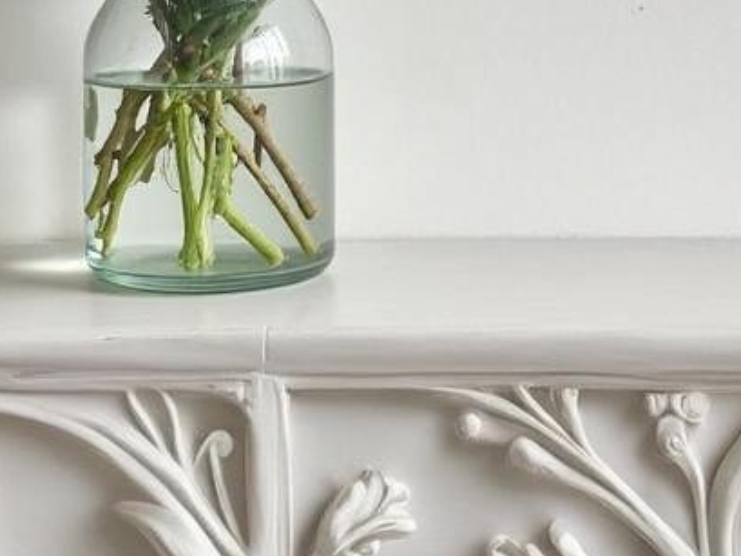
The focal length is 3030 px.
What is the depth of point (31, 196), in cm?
124.5
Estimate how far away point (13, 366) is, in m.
1.109
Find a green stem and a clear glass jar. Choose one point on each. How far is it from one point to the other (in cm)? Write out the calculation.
Green stem: pixel (189, 192), depth ~ 115.3 cm
Clear glass jar: pixel (209, 107), depth ~ 115.1 cm
Offset in the image plane ~ 3.4 cm
Depth offset = 115.3 - 115.1 = 0.2 cm
Total distance = sqrt(offset in the image plane**2 + depth offset**2) = sqrt(3.4**2 + 0.2**2) = 3.4 cm
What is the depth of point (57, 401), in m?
1.118
